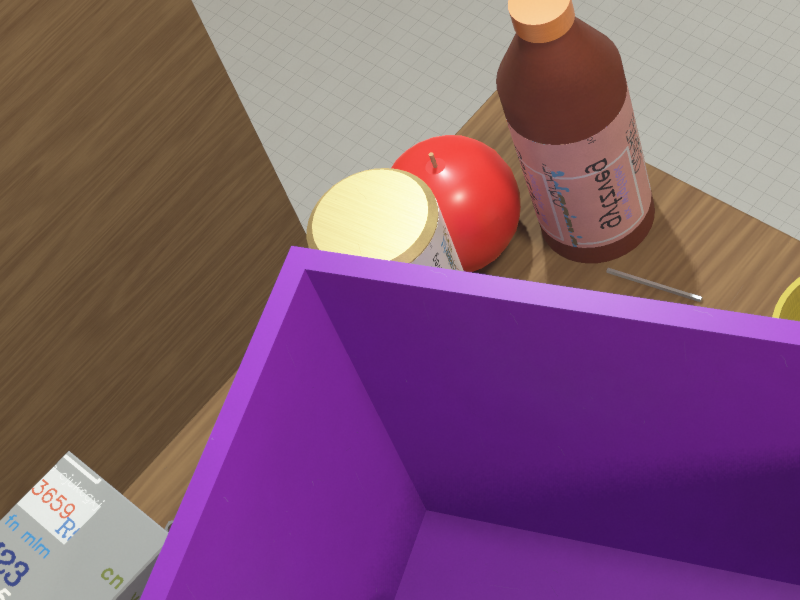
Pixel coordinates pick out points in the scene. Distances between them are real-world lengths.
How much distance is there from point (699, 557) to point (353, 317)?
21.8 cm

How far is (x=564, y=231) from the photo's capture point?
0.994m

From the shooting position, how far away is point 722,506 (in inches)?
32.90

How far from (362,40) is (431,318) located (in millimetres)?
1544

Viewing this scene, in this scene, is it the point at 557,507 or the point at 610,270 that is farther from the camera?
the point at 610,270

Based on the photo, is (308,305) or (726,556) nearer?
(308,305)

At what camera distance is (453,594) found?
0.921 metres

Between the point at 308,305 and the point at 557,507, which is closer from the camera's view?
the point at 308,305

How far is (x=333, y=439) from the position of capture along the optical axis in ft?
2.721

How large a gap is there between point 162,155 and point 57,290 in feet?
0.421

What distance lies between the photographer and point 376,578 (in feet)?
2.956

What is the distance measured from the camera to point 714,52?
7.022ft

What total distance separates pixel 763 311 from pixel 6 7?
1.828ft

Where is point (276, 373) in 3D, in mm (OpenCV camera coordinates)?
(-50, 30, 766)

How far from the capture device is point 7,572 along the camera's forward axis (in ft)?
2.438

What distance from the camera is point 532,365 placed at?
2.567 ft

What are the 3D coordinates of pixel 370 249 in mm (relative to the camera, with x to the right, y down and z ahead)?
(-14, -24, 899)
